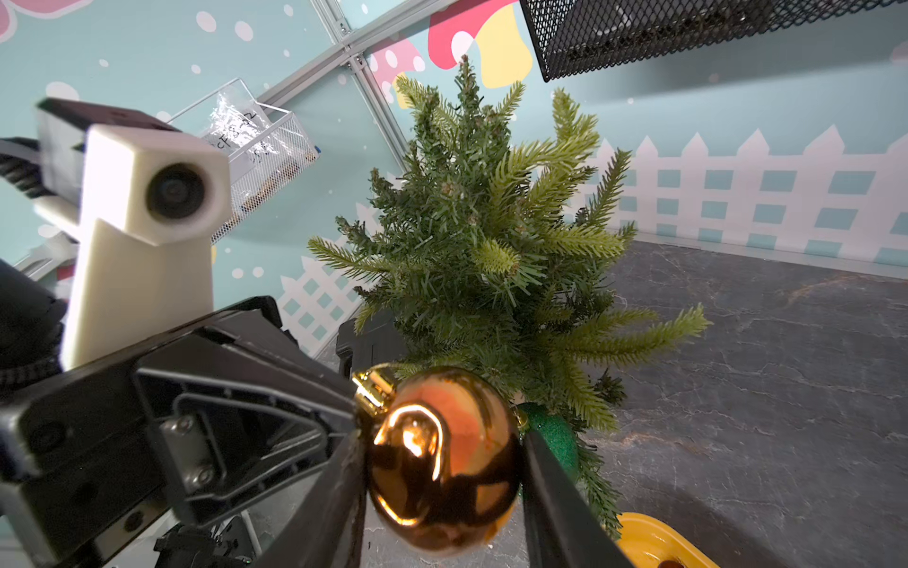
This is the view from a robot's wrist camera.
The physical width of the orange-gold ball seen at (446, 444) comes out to 3.7 centimetres.
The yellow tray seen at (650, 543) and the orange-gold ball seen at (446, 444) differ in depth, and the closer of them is the orange-gold ball.
